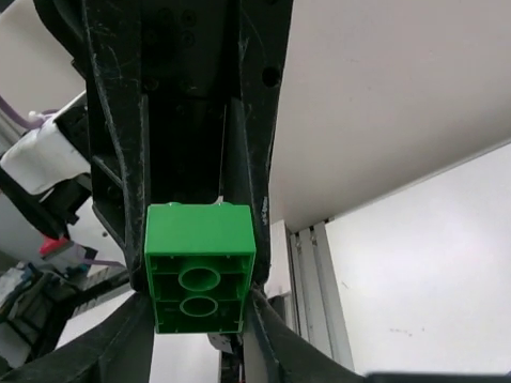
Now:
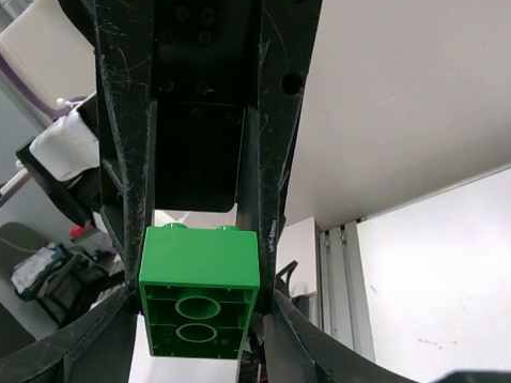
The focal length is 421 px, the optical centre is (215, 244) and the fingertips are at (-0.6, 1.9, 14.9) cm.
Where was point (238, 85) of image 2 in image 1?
[219, 82]
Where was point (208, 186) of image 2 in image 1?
[193, 182]
